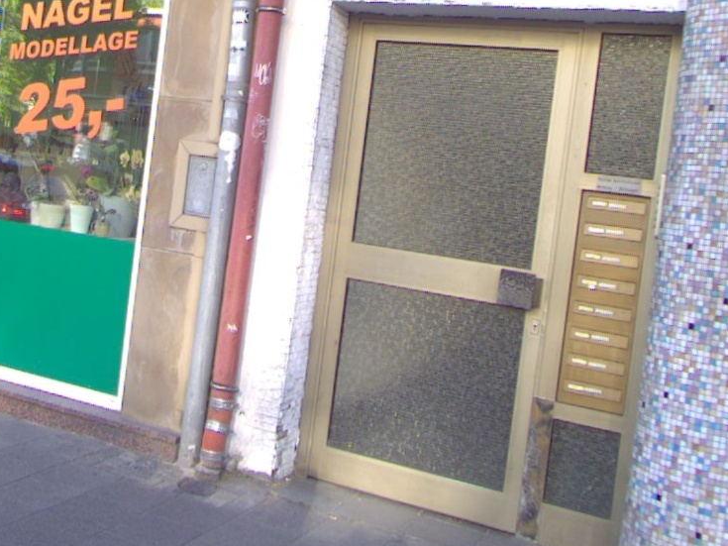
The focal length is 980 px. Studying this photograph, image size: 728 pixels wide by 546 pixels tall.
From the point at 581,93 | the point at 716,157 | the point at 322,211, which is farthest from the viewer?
the point at 322,211

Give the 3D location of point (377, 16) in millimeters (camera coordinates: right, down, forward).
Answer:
(59, -1182, 4665)

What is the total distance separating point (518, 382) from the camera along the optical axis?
456cm

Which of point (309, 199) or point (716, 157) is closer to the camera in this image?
point (716, 157)

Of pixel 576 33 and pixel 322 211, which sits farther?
pixel 322 211

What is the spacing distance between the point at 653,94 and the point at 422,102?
0.98m

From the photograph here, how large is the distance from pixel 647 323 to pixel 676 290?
0.64 metres

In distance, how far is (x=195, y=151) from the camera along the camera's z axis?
465 centimetres

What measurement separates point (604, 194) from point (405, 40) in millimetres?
1126

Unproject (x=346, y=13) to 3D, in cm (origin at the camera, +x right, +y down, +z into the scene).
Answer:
(-9, -120, 464)

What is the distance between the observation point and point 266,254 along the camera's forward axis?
466 cm

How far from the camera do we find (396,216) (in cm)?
476

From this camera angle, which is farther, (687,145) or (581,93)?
(581,93)

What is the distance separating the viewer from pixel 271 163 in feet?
15.2

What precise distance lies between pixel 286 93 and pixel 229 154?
392mm

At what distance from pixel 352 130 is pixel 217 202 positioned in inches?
29.0

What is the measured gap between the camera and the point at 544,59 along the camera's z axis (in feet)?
14.5

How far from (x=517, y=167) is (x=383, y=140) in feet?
2.46

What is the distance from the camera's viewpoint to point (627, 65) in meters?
4.36

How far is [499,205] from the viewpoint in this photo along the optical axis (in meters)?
4.53

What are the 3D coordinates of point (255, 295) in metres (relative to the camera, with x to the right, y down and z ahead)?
(-0.53, 0.11, 4.68)

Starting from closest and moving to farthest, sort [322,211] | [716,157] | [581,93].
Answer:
[716,157] → [581,93] → [322,211]

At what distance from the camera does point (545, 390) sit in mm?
4485
